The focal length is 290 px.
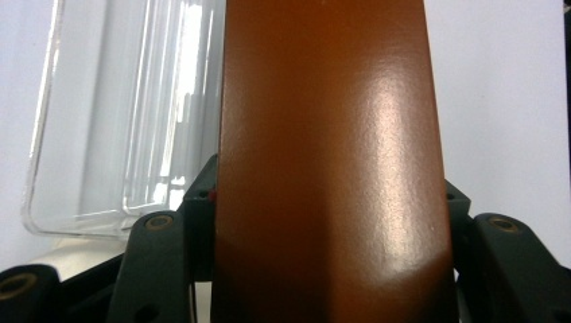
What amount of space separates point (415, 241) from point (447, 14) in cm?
21.3

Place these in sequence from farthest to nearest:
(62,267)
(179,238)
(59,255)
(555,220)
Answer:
(555,220) → (59,255) → (62,267) → (179,238)

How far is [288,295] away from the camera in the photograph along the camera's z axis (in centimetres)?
6.8

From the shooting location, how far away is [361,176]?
71 mm

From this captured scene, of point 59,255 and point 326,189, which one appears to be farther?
point 59,255

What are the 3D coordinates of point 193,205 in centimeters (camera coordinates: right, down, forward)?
(-2.5, 1.2, 7.8)

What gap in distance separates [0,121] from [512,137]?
14.80 inches

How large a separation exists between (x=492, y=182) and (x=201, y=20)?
0.241 metres

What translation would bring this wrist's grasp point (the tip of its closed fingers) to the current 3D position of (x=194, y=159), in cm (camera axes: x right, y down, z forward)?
(-7.5, -0.4, 9.9)

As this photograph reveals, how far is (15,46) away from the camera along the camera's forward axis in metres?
0.225

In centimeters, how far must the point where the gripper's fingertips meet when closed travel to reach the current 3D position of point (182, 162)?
13.0

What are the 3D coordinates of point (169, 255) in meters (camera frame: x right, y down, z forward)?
(-0.024, 0.020, 0.061)

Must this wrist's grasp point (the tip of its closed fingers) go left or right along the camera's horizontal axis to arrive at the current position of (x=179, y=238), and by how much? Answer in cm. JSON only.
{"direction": "left", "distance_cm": 3.4}

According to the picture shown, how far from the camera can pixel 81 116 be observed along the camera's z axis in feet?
0.709

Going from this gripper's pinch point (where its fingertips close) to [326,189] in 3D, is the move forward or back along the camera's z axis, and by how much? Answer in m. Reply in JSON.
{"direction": "back", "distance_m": 0.041}

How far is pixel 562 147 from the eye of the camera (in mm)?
203

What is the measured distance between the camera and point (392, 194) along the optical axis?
7.1 centimetres

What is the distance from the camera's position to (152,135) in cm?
21.3

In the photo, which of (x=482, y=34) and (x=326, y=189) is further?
(x=482, y=34)

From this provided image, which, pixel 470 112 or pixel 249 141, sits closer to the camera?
pixel 249 141

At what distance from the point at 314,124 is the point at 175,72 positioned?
0.178 m

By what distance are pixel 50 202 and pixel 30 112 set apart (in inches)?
2.79

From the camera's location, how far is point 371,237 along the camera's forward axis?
6.9cm

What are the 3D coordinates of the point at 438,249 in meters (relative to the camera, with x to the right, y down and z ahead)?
(0.036, 0.021, 0.069)

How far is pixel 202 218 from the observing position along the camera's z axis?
78mm

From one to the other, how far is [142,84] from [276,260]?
0.199 meters

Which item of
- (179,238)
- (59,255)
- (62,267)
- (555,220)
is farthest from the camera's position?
(555,220)
